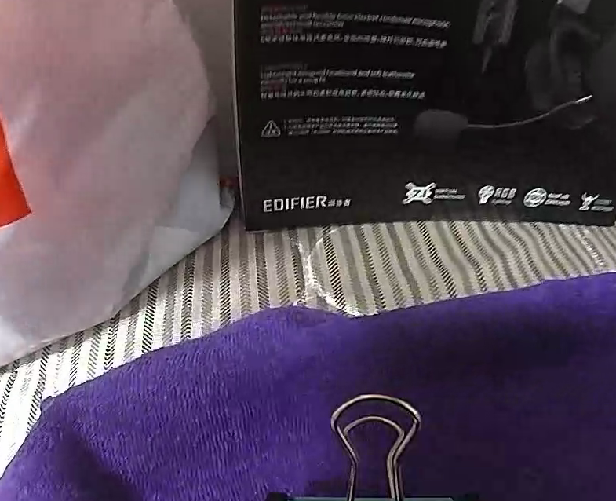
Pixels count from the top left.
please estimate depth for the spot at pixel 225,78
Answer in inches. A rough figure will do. The spot at pixel 225,78 sits about 7 inches away.
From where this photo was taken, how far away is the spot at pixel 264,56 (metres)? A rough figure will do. I'd estimate 0.17 metres.
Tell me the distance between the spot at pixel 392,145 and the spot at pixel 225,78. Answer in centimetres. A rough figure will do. Around 8 centimetres.
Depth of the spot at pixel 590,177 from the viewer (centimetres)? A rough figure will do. Approximately 22 centimetres.
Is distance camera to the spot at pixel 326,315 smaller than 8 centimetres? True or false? false
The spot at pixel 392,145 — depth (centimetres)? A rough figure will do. Approximately 21 centimetres.
